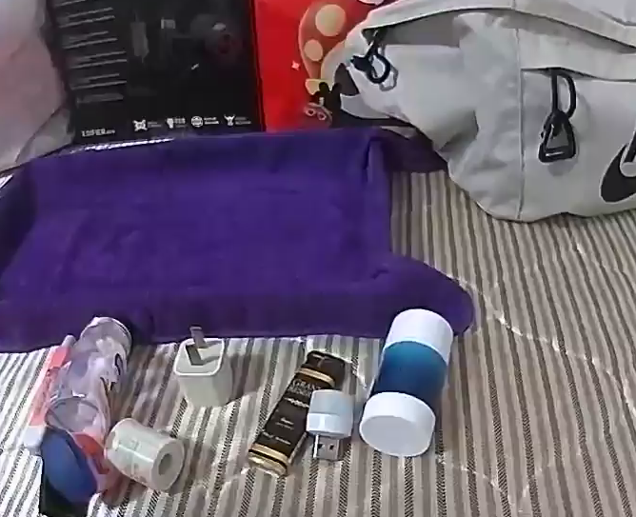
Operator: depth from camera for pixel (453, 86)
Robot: About 41.8 centimetres.
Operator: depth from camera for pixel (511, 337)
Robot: About 34.2 centimetres.
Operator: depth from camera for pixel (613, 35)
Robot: About 39.2 centimetres.
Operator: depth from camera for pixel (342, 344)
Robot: About 34.5 centimetres.
